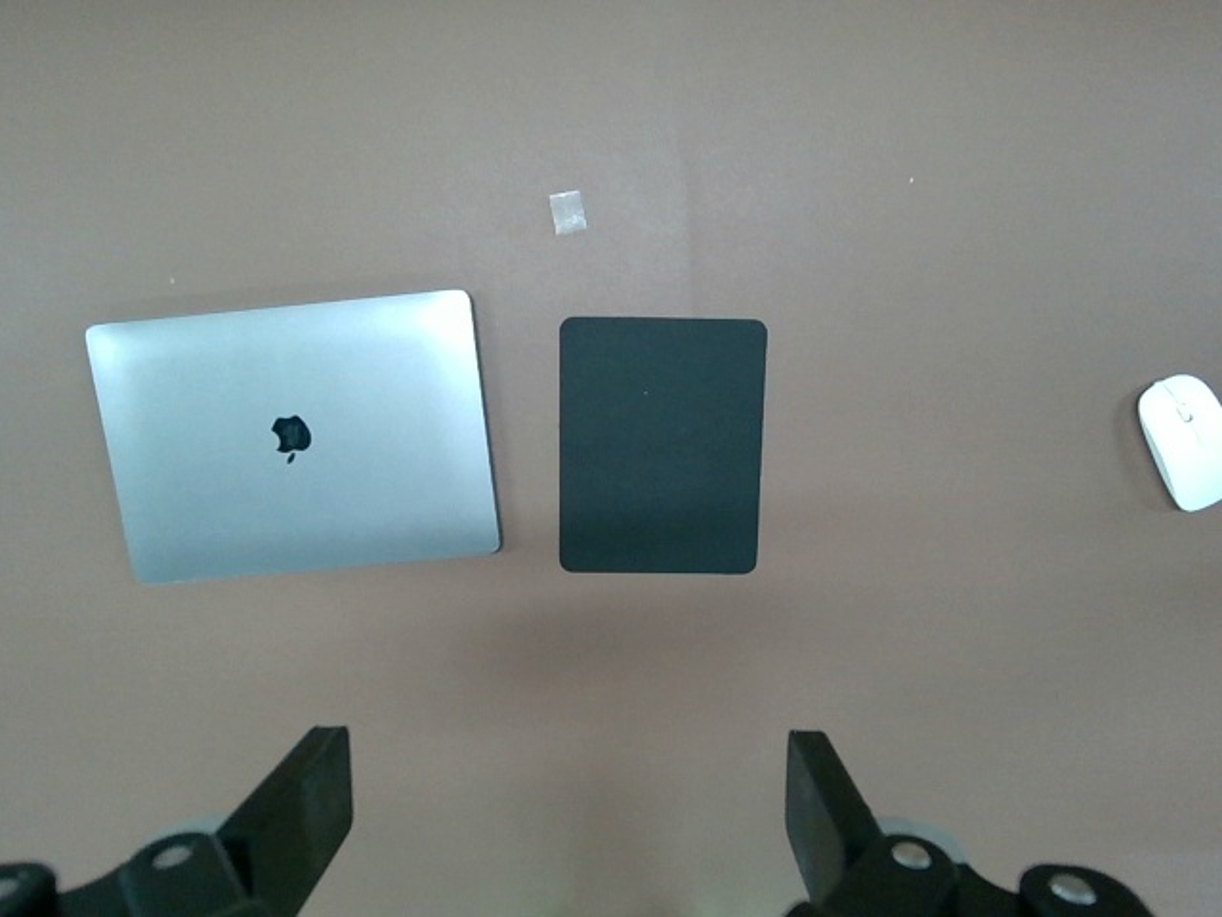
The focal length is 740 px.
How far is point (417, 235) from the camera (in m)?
0.574
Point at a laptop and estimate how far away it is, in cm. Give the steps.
Pixel: (287, 438)
Edges: (109, 457), (485, 420)
Size in pixels = √((485 − 109)² + (457 − 420)²) = 378 px
Physical size ≈ 30.6 cm
Distance from the camera = focal length × physical size ÷ size in pixels = 740 × 30.6 ÷ 378 = 59.9 cm
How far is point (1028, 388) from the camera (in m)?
0.596
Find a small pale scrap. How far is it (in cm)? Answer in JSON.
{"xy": [566, 205], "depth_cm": 57.1}
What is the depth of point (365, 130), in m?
0.561
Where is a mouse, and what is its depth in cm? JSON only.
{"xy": [1177, 409], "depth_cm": 58.4}
